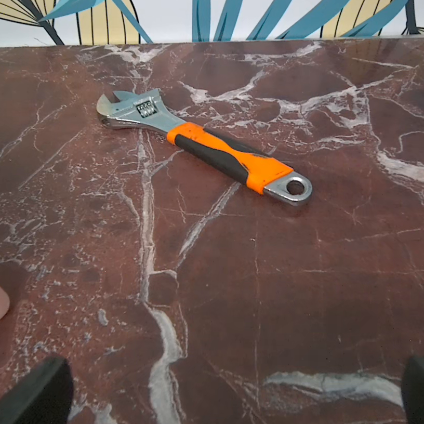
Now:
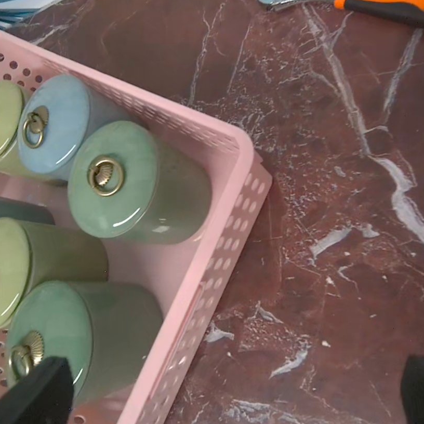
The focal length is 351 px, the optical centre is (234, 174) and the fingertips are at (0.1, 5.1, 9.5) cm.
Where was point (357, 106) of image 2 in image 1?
[153, 241]
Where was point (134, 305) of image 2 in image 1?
out of view
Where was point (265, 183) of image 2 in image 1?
out of view
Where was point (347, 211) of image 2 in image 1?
[88, 378]
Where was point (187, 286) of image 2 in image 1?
out of view
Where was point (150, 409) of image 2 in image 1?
out of view
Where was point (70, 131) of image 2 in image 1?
out of view
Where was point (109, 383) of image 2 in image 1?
out of view
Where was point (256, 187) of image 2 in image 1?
out of view
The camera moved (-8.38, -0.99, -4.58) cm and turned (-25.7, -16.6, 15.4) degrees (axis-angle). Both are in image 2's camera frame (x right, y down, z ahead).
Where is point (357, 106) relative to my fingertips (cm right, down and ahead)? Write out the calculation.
Same point in image 1: (153, 241)
Lens distortion: small
With the camera's turn undone = (153, 241) rotated by (25.7, 16.6, -15.4) degrees = (255, 87)
Disparity in x = 255 − 357 = -102 px
Pixels from centre = 255 − 234 = 21 px
Depth = (focal length × move right − pixels from centre × move ahead) ÷ disparity = (351 × (-8.38) − 21 × (-4.58)) ÷ (-102) = (-2941.38 − (-96.18)) ÷ (-102) = -2845.2 ÷ (-102) = 27.9 cm
Right of the camera ≈ 9.7 cm
Down from the camera ≈ -5.0 cm
Offset = (right, down, depth) − fingertips = (9.7, -5.0, 27.9) − (0.1, 5.1, 9.5) = (9.6, -10.1, 18.4) cm
Would the fingertips close on that exact spot? no
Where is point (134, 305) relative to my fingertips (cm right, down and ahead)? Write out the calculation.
Same point in image 1: out of view, so can't triangulate
Depth ≈ 27.9 cm
Right of the camera ≈ -7.9 cm
Down from the camera ≈ 9.7 cm
Offset = (right, down, depth) − fingertips = (-7.9, 9.7, 27.9) − (0.1, 5.1, 9.5) = (-8.0, 4.6, 18.4) cm
Would the fingertips close on that exact spot? no
